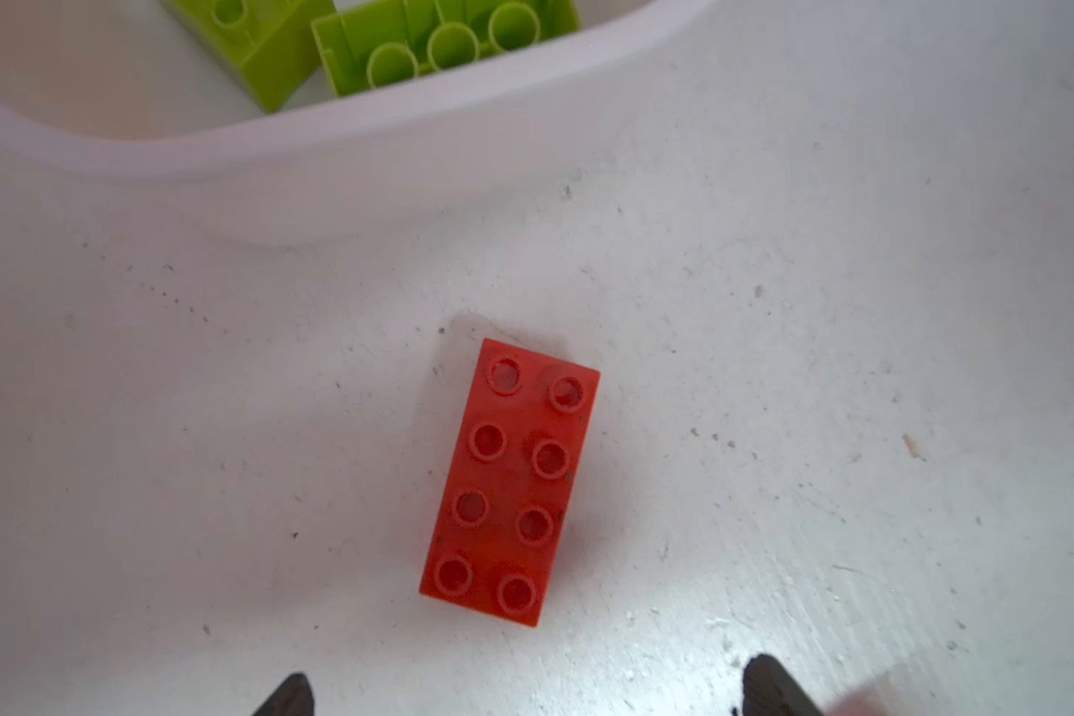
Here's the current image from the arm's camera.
Query: How wide is the red brick, so I know how far to open the claw?
Result: about 32 mm
Query: closer to camera: the desk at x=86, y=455 or the green-brick tub?
Result: the green-brick tub
Query: Guess how far the red brick is from the lens.
Result: about 125 mm
